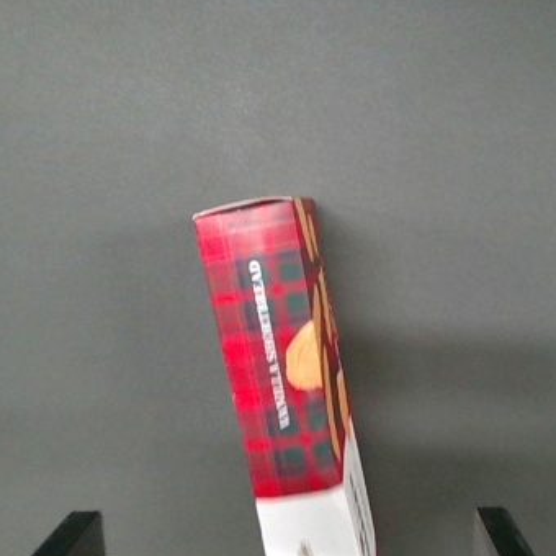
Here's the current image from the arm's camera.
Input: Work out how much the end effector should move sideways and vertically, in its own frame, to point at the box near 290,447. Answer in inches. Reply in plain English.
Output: Go 0.2 inches to the left and 0.9 inches down.
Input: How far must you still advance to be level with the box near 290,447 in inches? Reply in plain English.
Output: Approx. 4.0 inches.
